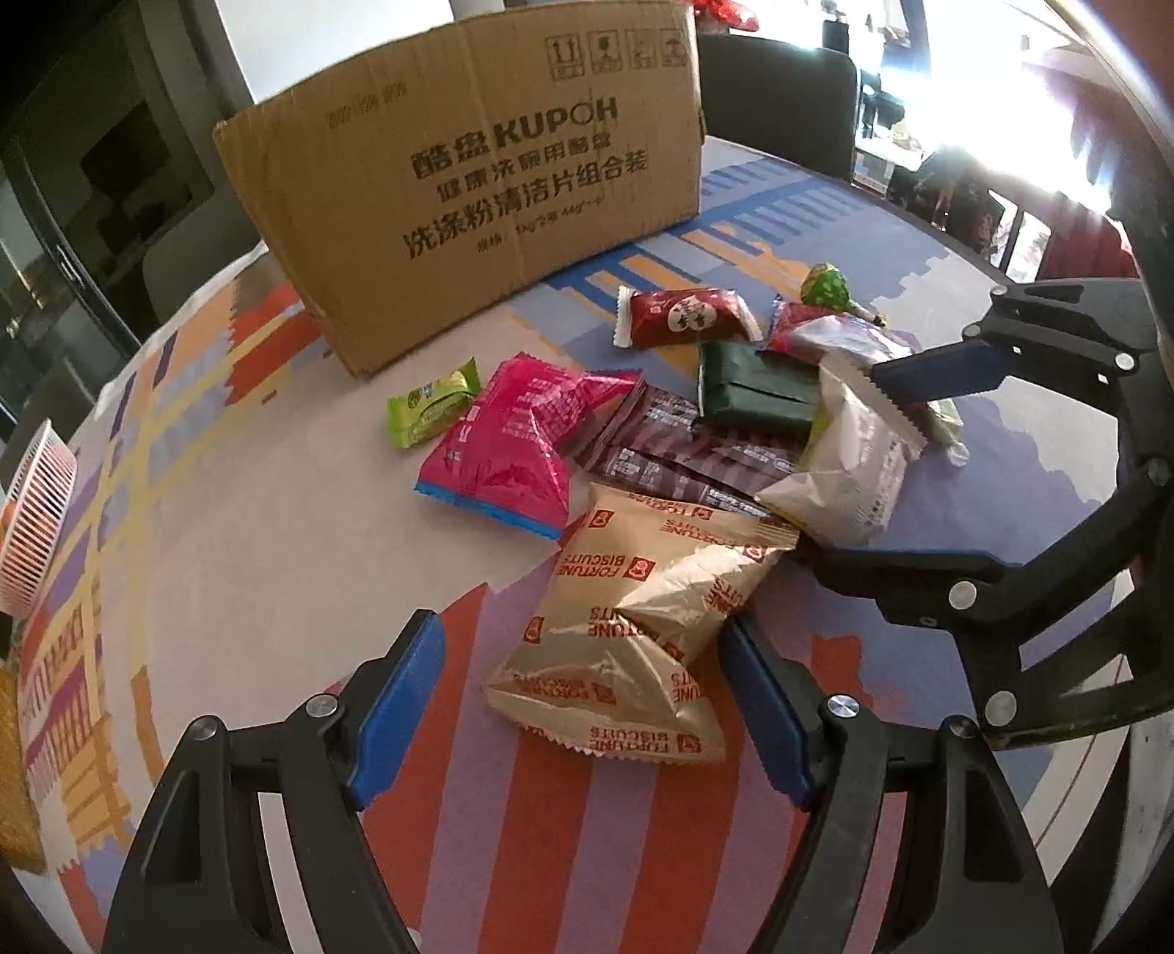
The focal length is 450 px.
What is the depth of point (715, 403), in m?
0.142
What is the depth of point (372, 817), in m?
0.107
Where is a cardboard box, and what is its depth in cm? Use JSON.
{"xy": [446, 166], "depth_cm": 14.2}
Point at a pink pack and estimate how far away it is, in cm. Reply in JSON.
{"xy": [499, 465], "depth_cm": 14.0}
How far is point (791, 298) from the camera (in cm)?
19.3
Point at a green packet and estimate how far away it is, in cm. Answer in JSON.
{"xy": [425, 412], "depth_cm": 17.1}
